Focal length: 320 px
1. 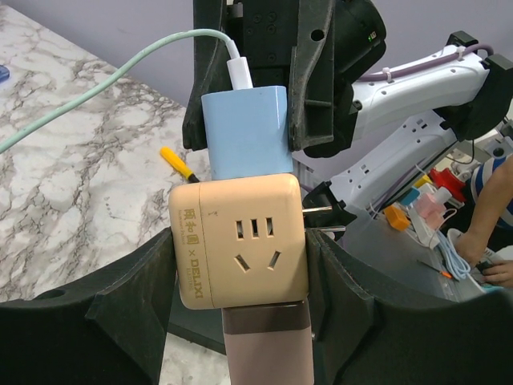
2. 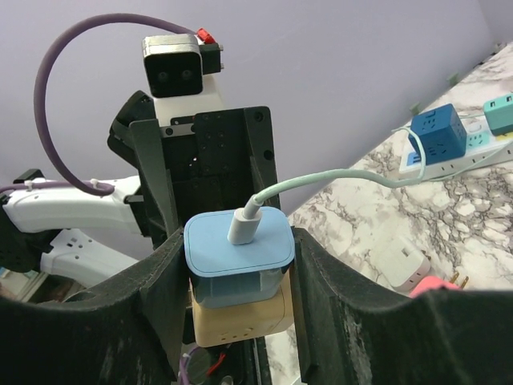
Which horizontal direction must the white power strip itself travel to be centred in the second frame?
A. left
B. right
A
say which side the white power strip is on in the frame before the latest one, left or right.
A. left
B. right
B
